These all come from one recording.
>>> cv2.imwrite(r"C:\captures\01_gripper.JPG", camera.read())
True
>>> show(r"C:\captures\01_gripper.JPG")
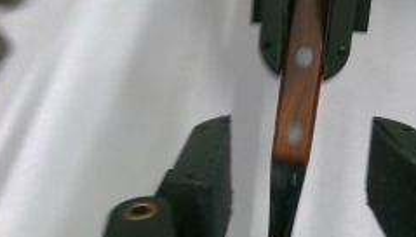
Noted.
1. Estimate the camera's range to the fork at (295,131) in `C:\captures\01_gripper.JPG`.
around 11.5cm
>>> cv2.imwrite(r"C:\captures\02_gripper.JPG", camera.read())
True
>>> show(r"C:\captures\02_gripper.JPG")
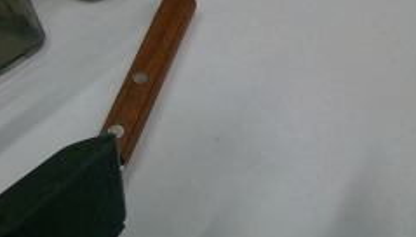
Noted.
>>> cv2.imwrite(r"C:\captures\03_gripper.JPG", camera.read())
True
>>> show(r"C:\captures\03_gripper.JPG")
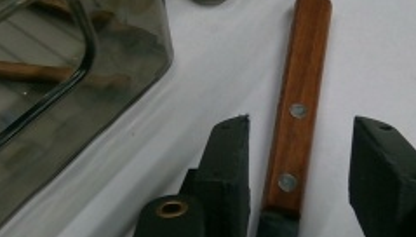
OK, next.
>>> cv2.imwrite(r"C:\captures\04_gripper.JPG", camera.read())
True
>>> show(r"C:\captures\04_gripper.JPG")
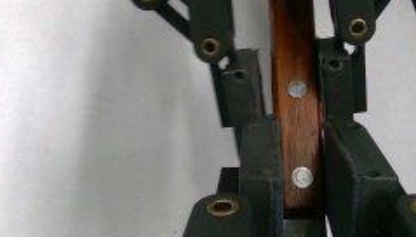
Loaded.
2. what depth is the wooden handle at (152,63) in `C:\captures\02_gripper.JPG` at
around 16.7cm
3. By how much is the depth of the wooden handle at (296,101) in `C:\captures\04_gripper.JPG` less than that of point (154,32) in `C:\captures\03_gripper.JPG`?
3.8cm
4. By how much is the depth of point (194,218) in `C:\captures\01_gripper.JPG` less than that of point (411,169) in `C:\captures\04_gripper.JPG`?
7.4cm
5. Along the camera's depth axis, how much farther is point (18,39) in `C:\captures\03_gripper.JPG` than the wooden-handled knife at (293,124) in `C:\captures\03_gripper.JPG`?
around 3.4cm
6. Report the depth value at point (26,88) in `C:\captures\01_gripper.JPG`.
around 21.6cm
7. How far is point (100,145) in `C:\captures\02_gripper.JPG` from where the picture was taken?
around 8.4cm
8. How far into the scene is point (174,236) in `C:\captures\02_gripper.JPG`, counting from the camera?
around 13.1cm
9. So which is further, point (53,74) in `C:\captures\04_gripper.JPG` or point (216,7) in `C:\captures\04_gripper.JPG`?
point (53,74) in `C:\captures\04_gripper.JPG`
